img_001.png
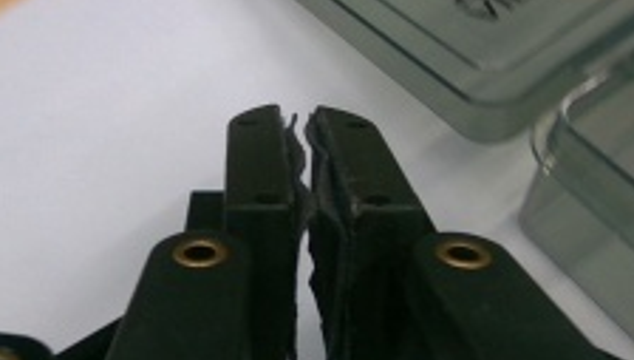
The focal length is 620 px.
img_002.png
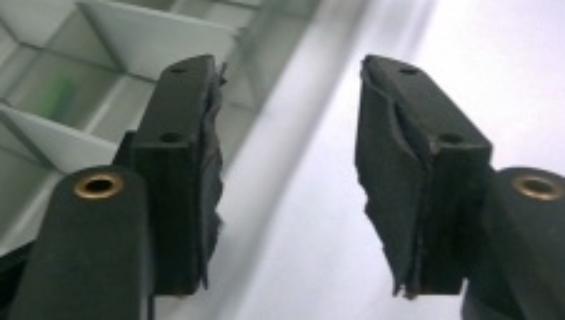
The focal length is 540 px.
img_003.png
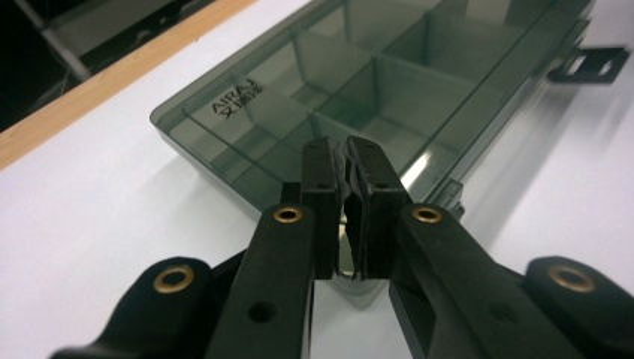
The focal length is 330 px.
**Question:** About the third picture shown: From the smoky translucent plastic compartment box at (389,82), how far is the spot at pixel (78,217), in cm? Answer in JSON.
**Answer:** {"value_cm": 19.7}

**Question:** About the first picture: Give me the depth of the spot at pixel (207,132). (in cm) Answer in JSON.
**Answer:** {"value_cm": 15.3}

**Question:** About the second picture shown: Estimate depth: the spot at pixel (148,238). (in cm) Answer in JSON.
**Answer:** {"value_cm": 7.2}

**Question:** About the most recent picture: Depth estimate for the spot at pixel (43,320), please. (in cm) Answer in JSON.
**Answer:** {"value_cm": 15.6}

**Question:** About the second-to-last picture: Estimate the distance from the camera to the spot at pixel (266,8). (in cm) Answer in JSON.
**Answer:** {"value_cm": 17.0}

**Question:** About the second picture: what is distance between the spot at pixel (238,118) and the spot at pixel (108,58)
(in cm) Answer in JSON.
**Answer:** {"value_cm": 6.6}

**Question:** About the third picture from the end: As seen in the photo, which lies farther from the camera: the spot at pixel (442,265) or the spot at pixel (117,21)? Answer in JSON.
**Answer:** {"value": "spot at pixel (117,21)"}

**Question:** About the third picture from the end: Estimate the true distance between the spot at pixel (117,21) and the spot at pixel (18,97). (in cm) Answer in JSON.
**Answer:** {"value_cm": 3.6}

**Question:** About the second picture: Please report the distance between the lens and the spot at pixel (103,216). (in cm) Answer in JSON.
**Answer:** {"value_cm": 6.9}

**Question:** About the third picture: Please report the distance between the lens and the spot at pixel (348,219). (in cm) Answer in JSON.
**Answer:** {"value_cm": 9.7}

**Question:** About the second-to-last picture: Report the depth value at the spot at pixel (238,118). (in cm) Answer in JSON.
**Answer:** {"value_cm": 18.2}

